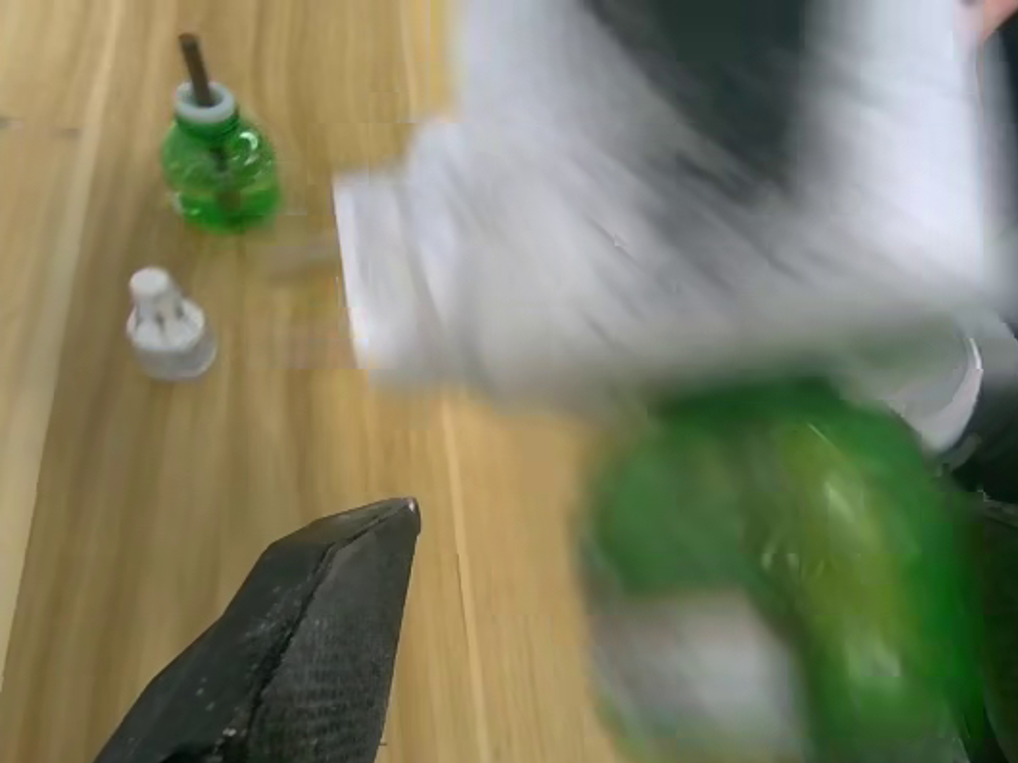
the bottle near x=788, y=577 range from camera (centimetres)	8
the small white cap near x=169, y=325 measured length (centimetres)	5
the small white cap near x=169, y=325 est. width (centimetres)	3
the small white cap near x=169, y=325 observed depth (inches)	11
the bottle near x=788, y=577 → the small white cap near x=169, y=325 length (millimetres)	271
